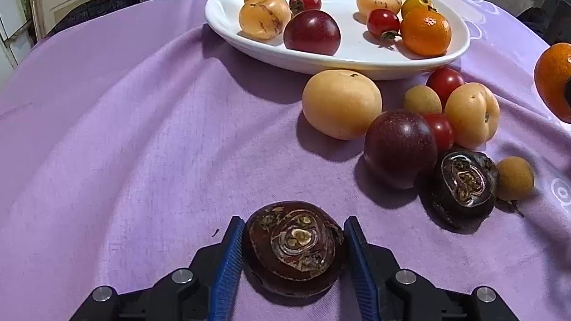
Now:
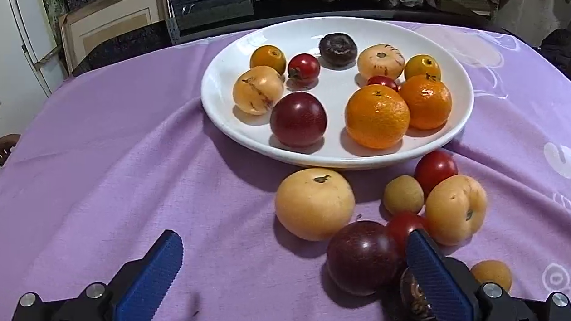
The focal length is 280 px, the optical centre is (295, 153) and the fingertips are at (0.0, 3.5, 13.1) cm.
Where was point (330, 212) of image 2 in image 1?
[367, 100]
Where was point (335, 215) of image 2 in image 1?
[371, 104]
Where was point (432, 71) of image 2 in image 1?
[430, 8]
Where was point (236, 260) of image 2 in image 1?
[259, 169]
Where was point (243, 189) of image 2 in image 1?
[256, 104]
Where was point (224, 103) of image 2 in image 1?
[230, 27]
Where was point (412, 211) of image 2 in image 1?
[435, 113]
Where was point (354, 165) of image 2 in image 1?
[377, 68]
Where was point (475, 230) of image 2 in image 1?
[491, 134]
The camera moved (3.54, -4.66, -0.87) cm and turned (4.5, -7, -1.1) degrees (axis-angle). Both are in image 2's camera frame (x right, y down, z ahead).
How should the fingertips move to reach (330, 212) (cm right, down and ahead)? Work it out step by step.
In image 1: (367, 100)
Lens distortion: small
With the camera's turn undone = (367, 100) rotated by (-4.5, 7, 1.1) degrees = (405, 123)
Parallax in y = 123 - 212 = -89 px
Pixels from centre = 123 - 153 = -30 px
Depth = (focal length × move down - pixels from centre × move ahead) / parallax = (280 × (-4.66) - (-30) × (-0.87)) / (-89) = (-1304.8 - 26.1) / (-89) = -1330.9 / (-89) = 15.0 cm
Right of the camera = (x - centre x) × depth / focal length = (330 - 295) × 15.0 / 280 = 1.9 cm
Down from the camera = (y - centre y) × depth / focal length = (212 - 153) × 15.0 / 280 = 3.2 cm
From the fingertips = (right, down, depth) - fingertips = (1.9, 3.2, 15.0) - (0.0, 3.5, 13.1) = (1.9, -0.3, 1.9) cm
Between the fingers? no
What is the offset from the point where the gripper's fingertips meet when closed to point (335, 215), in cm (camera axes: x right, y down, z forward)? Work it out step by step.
In image 1: (371, 104)
Lens distortion: small
With the camera's turn undone = (371, 104) rotated by (-4.5, 7, 1.1) degrees = (409, 127)
Parallax in y = 127 - 215 = -88 px
Pixels from centre = 127 - 153 = -26 px
Depth = (focal length × move down - pixels from centre × move ahead) / parallax = (280 × (-4.66) - (-26) × (-0.87)) / (-88) = (-1304.8 - 22.62) / (-88) = -1327.42 / (-88) = 15.1 cm
Right of the camera = (x - centre x) × depth / focal length = (335 - 295) × 15.1 / 280 = 2.2 cm
Down from the camera = (y - centre y) × depth / focal length = (215 - 153) × 15.1 / 280 = 3.3 cm
From the fingertips = (right, down, depth) - fingertips = (2.2, 3.3, 15.1) - (0.0, 3.5, 13.1) = (2.2, -0.2, 2.0) cm
Between the fingers? no
